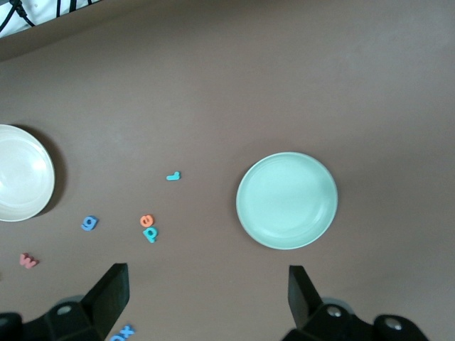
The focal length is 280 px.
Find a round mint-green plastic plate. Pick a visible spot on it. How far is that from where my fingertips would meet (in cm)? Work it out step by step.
Where the fingertips would meet: at (211, 271), depth ≈ 16.4 cm
Round mint-green plastic plate: at (286, 193), depth ≈ 56.2 cm
Ahead = object depth - fingertip depth = 56.2 - 16.4 = 39.8 cm
Right of the fingertips ≈ 12.8 cm
Down from the fingertips ≈ -1.5 cm
Straight-line distance = √(ahead² + right² + down²) = √(39.8² + 12.8² + (-1.5)²) = 41.8 cm
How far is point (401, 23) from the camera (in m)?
0.515
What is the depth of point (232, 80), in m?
0.539
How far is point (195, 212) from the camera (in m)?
0.577
